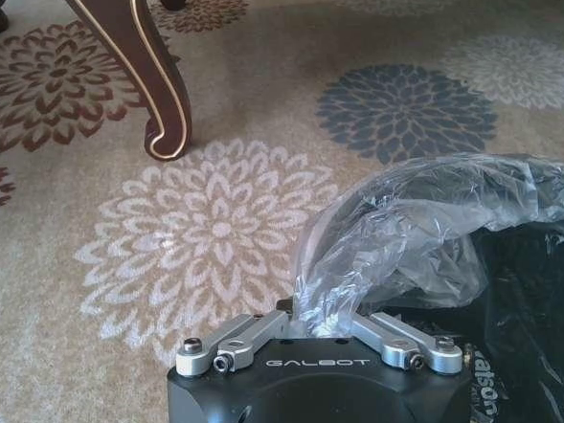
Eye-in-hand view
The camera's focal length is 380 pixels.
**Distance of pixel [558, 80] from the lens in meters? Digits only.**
0.867

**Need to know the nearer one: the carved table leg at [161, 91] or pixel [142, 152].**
carved table leg at [161, 91]

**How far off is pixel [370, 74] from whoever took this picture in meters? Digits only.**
0.911

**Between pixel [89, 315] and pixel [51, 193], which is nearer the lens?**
pixel [89, 315]

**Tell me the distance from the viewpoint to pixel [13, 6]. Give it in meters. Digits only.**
1.215

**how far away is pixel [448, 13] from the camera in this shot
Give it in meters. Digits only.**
1.107

